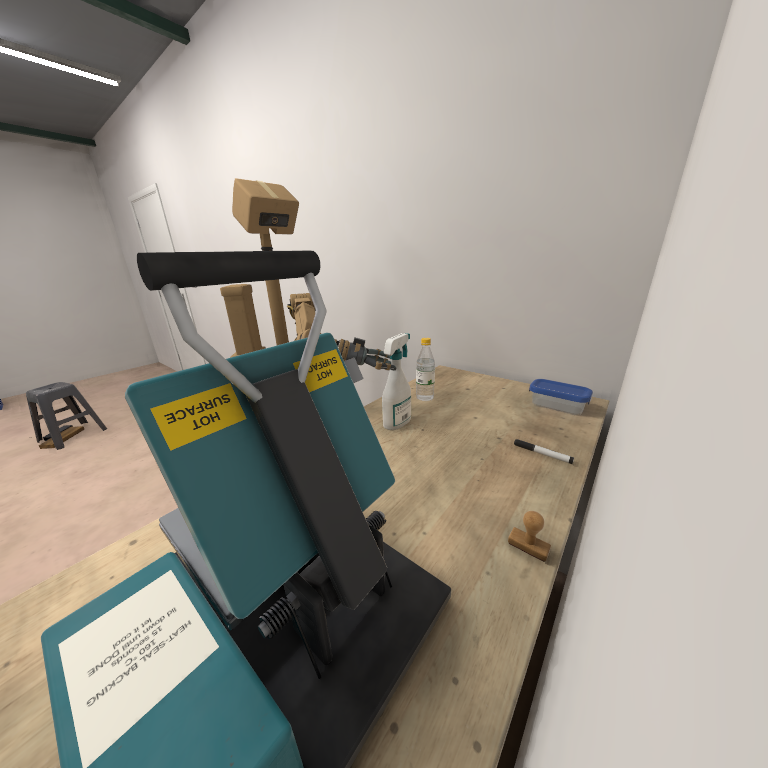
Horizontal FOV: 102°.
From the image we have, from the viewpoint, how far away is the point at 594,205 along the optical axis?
93.5 cm

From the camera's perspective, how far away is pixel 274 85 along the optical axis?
1569 millimetres

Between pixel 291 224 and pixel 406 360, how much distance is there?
804 millimetres

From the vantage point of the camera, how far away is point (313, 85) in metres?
1.424

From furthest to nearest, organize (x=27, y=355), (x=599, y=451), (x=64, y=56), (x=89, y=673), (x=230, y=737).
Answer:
1. (x=27, y=355)
2. (x=64, y=56)
3. (x=599, y=451)
4. (x=89, y=673)
5. (x=230, y=737)

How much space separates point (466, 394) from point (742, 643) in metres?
1.126

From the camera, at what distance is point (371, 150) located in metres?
1.343

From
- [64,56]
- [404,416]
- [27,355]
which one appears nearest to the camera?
[404,416]

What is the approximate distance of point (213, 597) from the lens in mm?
359

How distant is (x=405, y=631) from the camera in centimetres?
39.0

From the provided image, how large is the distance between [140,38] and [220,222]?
42.94 inches

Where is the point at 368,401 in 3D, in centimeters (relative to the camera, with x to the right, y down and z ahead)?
(-9.6, 10.8, 188.9)

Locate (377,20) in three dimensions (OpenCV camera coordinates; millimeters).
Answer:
(-25, -1374, 1159)

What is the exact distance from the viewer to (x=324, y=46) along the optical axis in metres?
1.328

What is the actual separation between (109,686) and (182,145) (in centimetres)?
315.9

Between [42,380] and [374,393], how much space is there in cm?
456.8

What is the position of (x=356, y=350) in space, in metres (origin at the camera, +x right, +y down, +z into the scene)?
(-0.073, -0.089, 0.814)

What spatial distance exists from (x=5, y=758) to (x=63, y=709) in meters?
0.179

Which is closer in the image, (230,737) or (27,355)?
(230,737)

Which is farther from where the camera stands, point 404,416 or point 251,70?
point 251,70

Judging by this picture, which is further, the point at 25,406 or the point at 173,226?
the point at 25,406

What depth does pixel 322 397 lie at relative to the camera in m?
0.384

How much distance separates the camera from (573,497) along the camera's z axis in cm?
63.1
